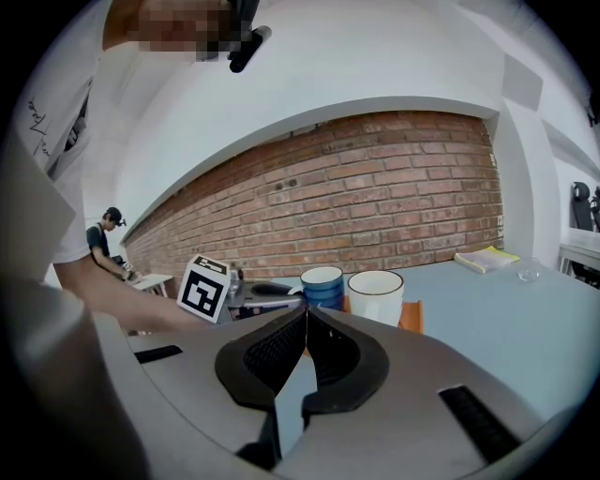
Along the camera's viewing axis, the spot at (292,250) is 66.5 cm out.
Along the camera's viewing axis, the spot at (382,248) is 55.3 cm out.
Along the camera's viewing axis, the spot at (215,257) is 82.8 cm out.
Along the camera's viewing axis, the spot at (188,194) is 82.6 cm out.
